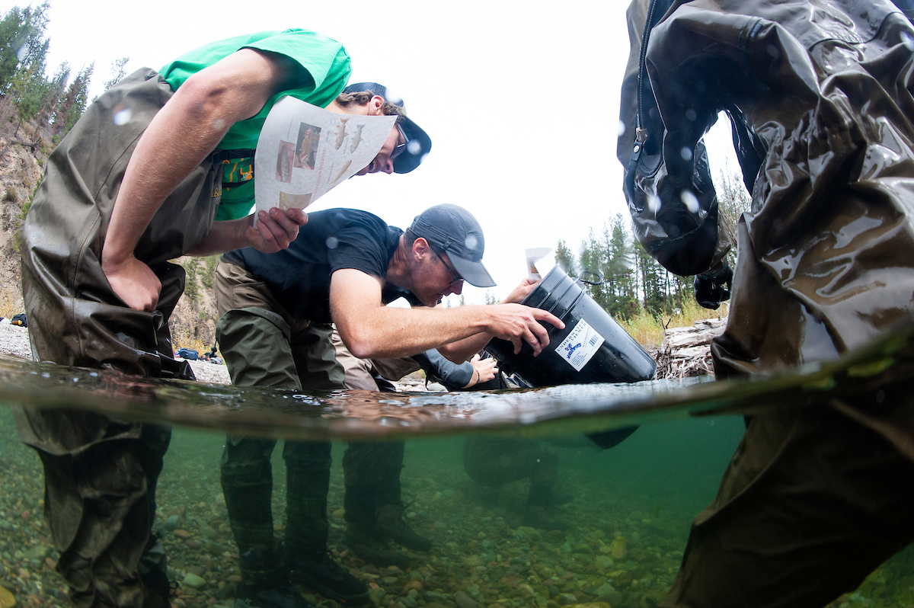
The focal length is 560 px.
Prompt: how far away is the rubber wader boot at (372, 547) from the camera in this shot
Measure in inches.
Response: About 64.5 in

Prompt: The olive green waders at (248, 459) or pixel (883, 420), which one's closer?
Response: Pixel (883, 420)

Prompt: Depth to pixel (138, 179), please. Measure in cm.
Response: About 203.0 cm

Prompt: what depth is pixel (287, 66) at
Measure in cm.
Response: About 217.0 cm

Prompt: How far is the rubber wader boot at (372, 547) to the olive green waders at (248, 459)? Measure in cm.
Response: About 46.6 cm

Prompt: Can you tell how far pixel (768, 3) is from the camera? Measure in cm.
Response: About 191.0 cm

